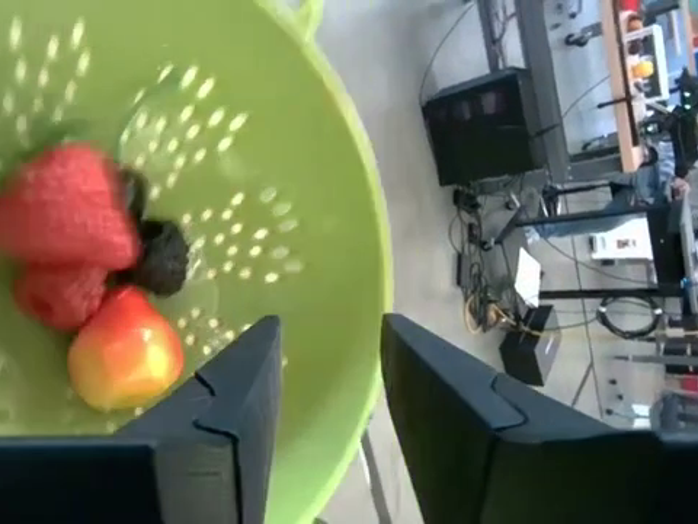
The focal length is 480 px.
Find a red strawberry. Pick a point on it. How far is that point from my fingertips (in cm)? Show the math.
Where the fingertips would meet: pixel (341, 343), depth ≈ 10.9 cm
Red strawberry: pixel (58, 223), depth ≈ 11.2 cm
Forward = object depth − fingertip depth = 11.2 − 10.9 = 0.3 cm
Right of the fingertips ≈ -6.7 cm
Down from the fingertips ≈ -2.8 cm
Straight-line distance = √(forward² + right² + down²) = √(0.3² + (-6.7)² + (-2.8)²) = 7.3 cm
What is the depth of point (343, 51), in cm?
191.8
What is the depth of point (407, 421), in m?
0.094
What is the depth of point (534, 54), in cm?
211.5
